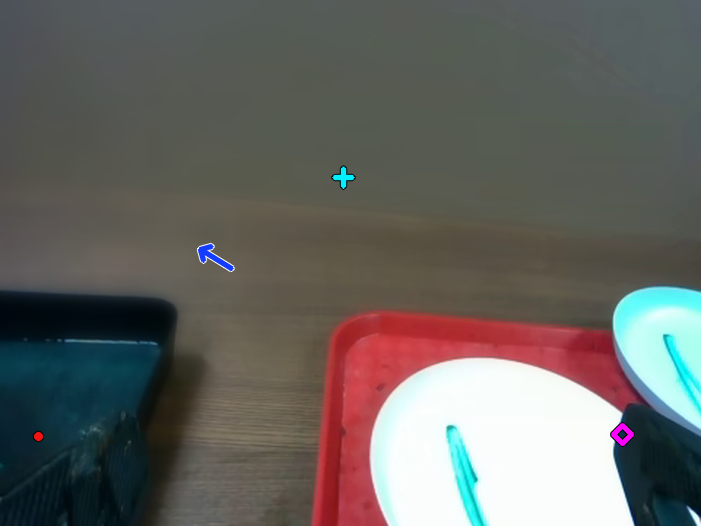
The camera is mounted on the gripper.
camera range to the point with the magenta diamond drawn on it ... 89 mm
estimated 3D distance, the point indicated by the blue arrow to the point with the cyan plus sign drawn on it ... 204 mm
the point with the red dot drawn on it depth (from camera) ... 283 mm
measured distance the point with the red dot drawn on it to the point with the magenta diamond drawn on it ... 310 mm
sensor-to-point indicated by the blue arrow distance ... 492 mm
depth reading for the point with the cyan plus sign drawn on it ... 602 mm
